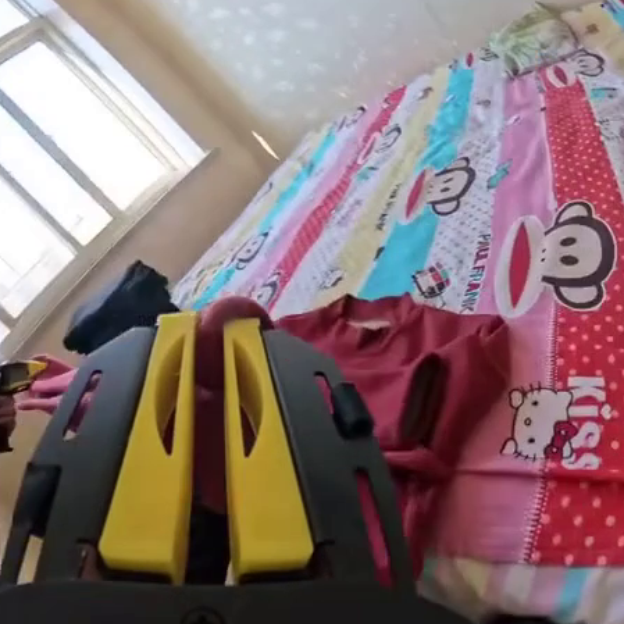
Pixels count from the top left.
Ranking the spot at pixel <300, 178> and the spot at pixel <332, 93> by distance from the camera, which comes out farther?
The spot at pixel <332, 93>
What's the z-distance of the spot at pixel <330, 142> from the camera?
1.8 meters
The spot at pixel <332, 93> is how far from the spot at pixel <330, 142>?
0.4 meters
Could you work out the distance between the spot at pixel <63, 28> and the spot at pixel <513, 341>?
2.8 meters
Depth ordering question: the spot at pixel <513, 341> in front of the spot at pixel <134, 42> relative to the camera? (Y/N)
Y
is the camera less than 0.98 meters away from the spot at pixel <63, 28>
(Y/N)
N
How far does the camera sit from the spot at pixel <332, 120>?
2.0 meters
Calculate the distance from the spot at pixel <134, 42> to the spot at pixel <300, 178>.
1.5 meters
